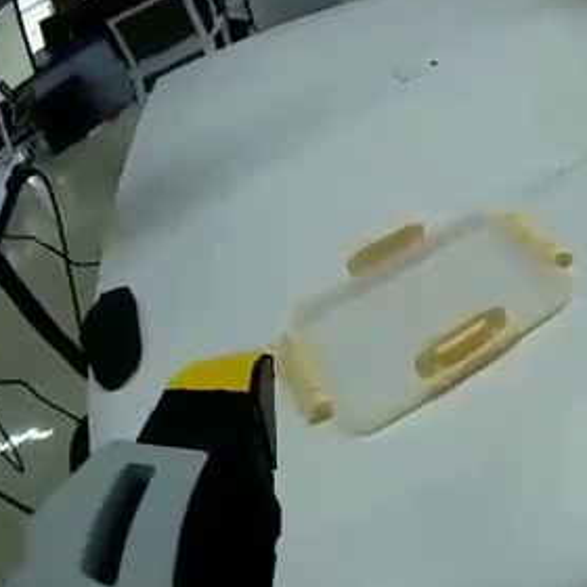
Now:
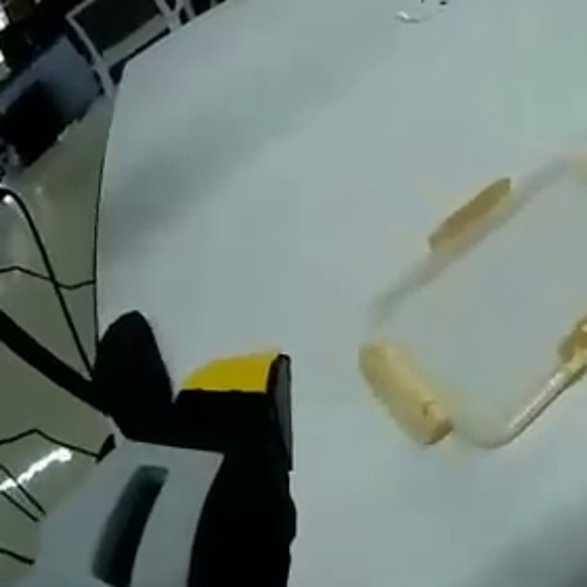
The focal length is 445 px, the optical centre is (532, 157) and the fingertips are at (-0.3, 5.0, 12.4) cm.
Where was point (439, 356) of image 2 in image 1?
[339, 357]
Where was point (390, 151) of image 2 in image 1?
[350, 191]
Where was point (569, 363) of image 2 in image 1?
[429, 379]
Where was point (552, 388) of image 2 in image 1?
[416, 398]
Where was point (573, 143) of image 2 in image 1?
[500, 199]
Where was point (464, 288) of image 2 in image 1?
[372, 308]
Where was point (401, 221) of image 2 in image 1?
[339, 245]
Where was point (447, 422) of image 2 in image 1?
[327, 407]
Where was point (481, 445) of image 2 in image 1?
[352, 432]
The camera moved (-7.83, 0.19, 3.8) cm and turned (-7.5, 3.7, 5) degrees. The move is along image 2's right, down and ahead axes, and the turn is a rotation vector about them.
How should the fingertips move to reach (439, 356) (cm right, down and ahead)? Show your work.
In image 1: (339, 357)
Lens distortion: too large to triangulate
Depth by eye ≈ 20.9 cm
Right of the camera ≈ -4.8 cm
Down from the camera ≈ 10.2 cm
Offset = (right, down, depth) - fingertips = (-4.8, 10.2, 20.9) - (-0.3, 5.0, 12.4) = (-4.5, 5.2, 8.5) cm
Between the fingers? no
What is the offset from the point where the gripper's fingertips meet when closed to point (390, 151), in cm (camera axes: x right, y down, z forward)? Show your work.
In image 1: (350, 191)
Lens distortion: too large to triangulate
Depth by eye ≈ 33.1 cm
Right of the camera ≈ -10.9 cm
Down from the camera ≈ -0.4 cm
Offset = (right, down, depth) - fingertips = (-10.9, -0.4, 33.1) - (-0.3, 5.0, 12.4) = (-10.6, -5.4, 20.7) cm
Between the fingers? no
